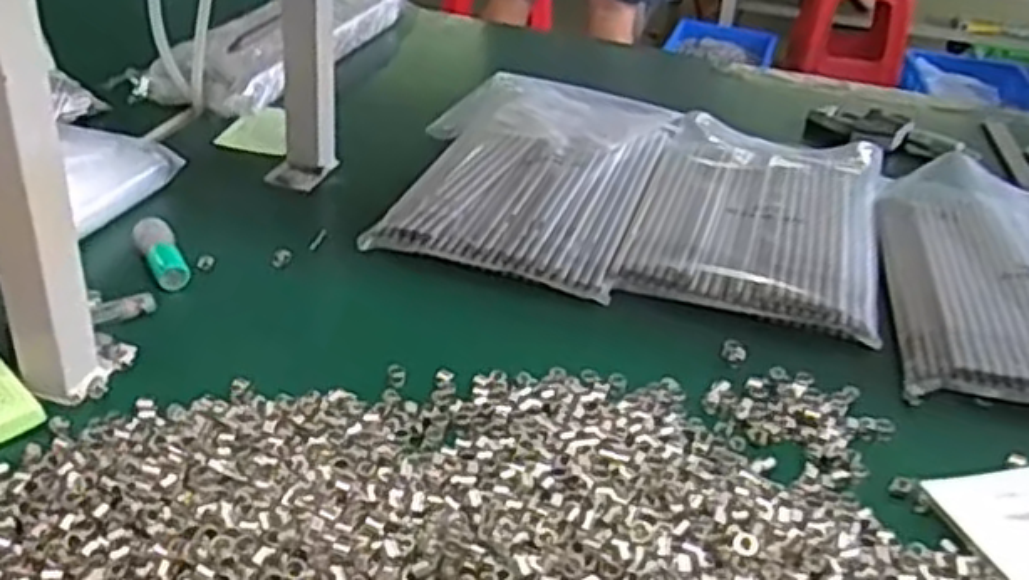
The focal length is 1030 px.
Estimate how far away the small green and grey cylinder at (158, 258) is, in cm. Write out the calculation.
Endpoints: (145, 217), (178, 291)
Real span ≈ 5.5 cm
Span in the image = √((178 - 145)² + (291 - 217)²) = 81 px
Depth = focal length × real span / span in the image = 1030 × 5.5 / 81 = 69.9 cm
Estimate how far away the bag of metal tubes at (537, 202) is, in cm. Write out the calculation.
Endpoints: (356, 238), (611, 297)
Real span ≈ 21.7 cm
Span in the image = √((611 - 356)² + (297 - 238)²) = 262 px
Depth = focal length × real span / span in the image = 1030 × 21.7 / 262 = 85.3 cm
